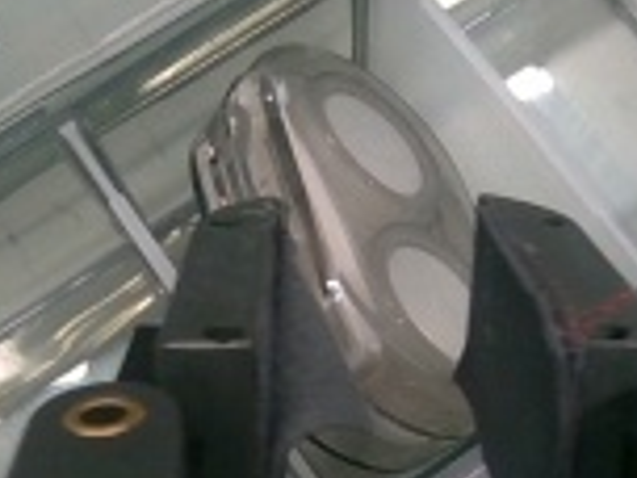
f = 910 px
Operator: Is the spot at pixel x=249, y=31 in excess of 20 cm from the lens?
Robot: no
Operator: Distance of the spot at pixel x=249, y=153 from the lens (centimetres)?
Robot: 10.4 cm from the camera.
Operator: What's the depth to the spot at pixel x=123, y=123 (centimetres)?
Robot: It's roughly 13.1 cm from the lens.
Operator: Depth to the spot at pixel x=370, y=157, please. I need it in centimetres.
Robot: 10.1 cm.
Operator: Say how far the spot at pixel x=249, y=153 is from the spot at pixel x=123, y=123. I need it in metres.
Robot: Around 0.034 m, point to point.
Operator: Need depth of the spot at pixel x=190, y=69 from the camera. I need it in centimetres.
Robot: Approximately 13.0 cm.
